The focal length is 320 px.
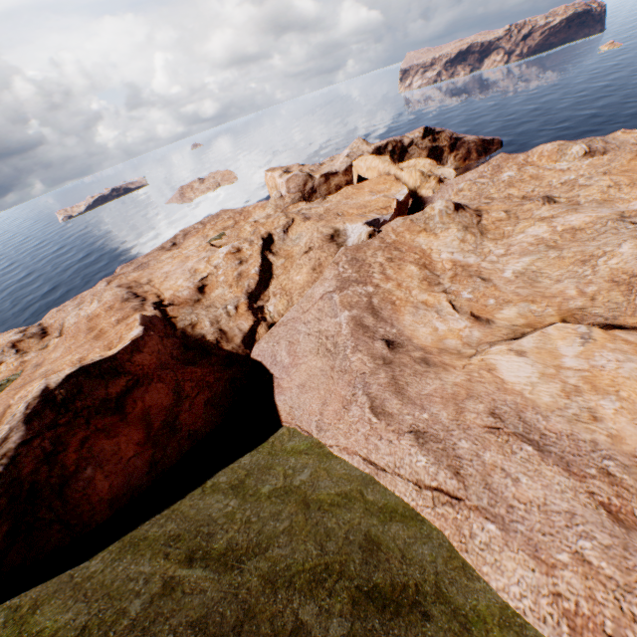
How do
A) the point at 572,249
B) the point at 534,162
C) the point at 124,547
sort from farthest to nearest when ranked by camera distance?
the point at 534,162 > the point at 572,249 > the point at 124,547

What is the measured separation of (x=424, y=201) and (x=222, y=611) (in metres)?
54.9

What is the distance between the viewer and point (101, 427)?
1636cm

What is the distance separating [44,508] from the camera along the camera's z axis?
1308cm

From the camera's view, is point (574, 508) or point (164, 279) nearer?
point (574, 508)

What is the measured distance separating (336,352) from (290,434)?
6101 mm

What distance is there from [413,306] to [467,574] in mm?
15993

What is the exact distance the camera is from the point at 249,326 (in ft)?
101

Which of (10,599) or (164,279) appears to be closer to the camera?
(10,599)

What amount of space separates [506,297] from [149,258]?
50.1 meters

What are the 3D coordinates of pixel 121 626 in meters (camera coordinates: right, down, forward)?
(-5.69, 8.92, 9.22)

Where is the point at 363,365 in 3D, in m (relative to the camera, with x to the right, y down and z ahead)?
(2.79, 2.91, 19.62)

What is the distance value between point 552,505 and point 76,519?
18877 millimetres

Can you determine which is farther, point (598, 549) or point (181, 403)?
point (181, 403)

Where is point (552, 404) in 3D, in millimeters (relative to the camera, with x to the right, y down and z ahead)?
(10660, 3915, 14484)

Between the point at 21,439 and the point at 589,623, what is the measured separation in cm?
2158

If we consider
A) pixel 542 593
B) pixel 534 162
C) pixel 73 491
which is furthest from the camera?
pixel 534 162

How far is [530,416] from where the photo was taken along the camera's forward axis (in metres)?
14.3

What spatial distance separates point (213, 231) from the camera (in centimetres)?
6019

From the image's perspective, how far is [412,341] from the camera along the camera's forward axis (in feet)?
68.4

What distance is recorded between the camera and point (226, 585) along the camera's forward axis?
10570mm

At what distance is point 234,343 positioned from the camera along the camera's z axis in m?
28.6

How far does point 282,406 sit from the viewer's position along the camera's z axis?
2219cm
